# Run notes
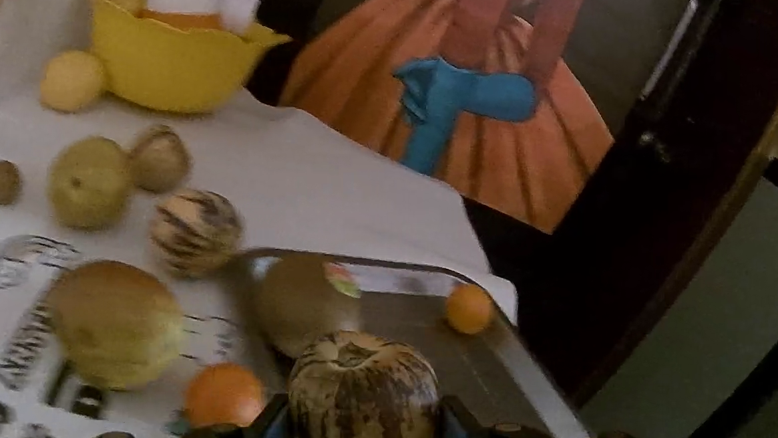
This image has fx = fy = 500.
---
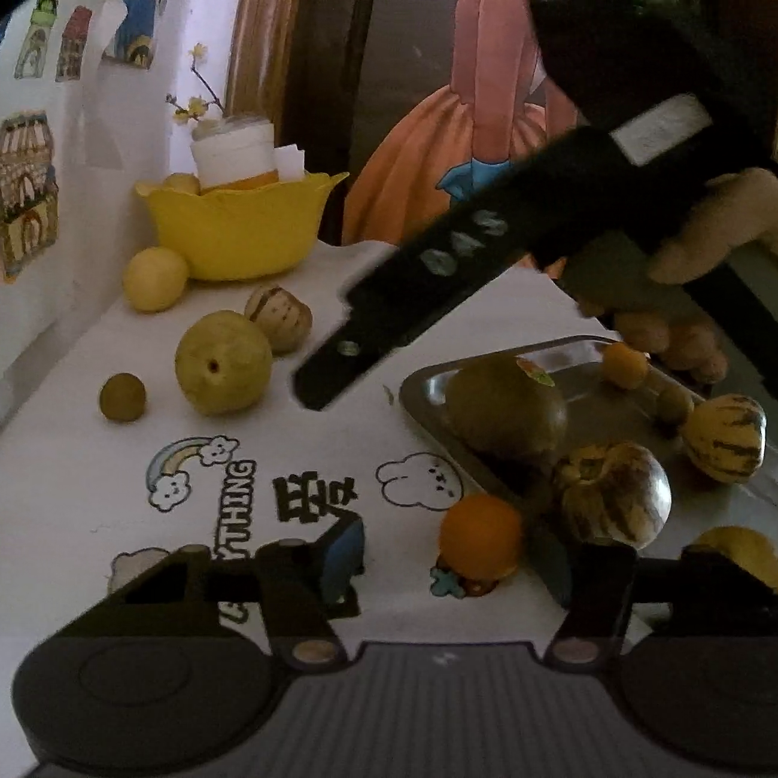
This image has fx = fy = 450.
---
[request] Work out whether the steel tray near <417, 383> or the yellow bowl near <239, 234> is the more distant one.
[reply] the yellow bowl
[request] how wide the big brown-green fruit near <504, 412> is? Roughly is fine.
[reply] roughly 61 millimeters
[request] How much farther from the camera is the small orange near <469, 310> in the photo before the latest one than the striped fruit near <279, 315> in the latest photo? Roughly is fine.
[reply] 70 millimeters
